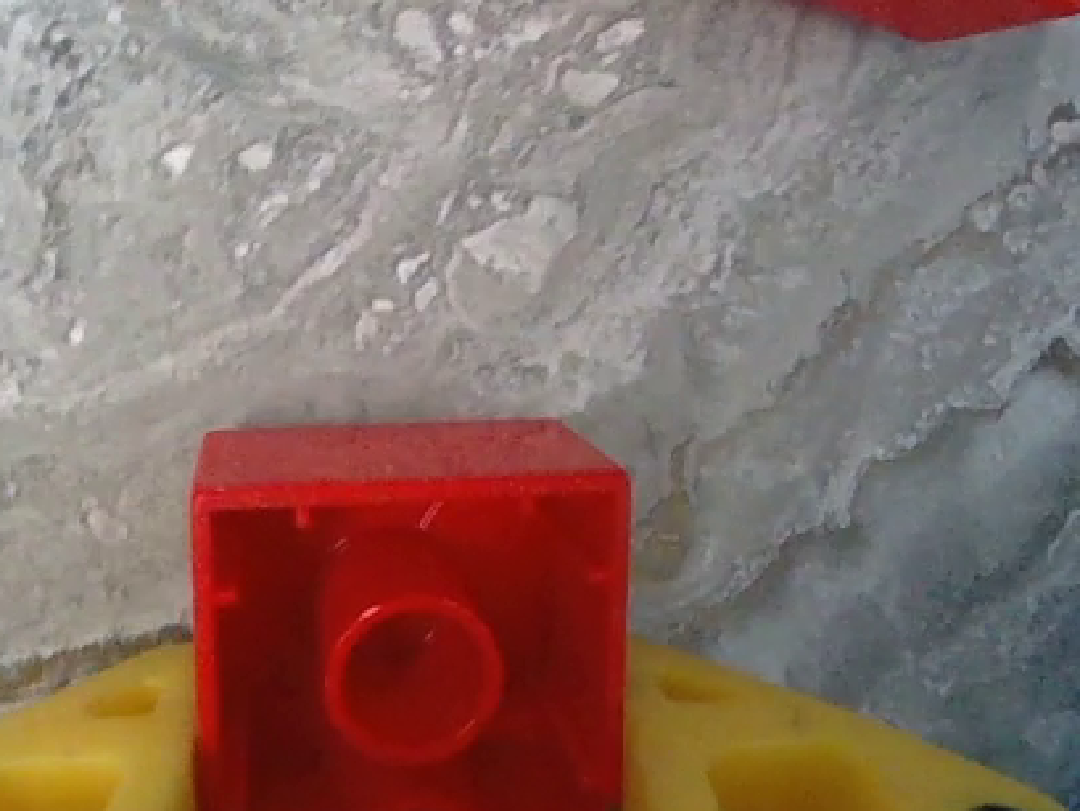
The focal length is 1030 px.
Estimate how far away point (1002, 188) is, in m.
0.108
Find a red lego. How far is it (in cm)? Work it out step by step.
Location: (413, 585)
Opposite edges: (199, 680), (624, 680)
Size in pixels = 624 − 199 = 425 px
Real size ≈ 3.1 cm
Distance from the camera = focal length × real size / size in pixels = 1030 × 3.1 / 425 = 7.5 cm
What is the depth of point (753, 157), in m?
0.102
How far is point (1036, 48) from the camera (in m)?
0.108
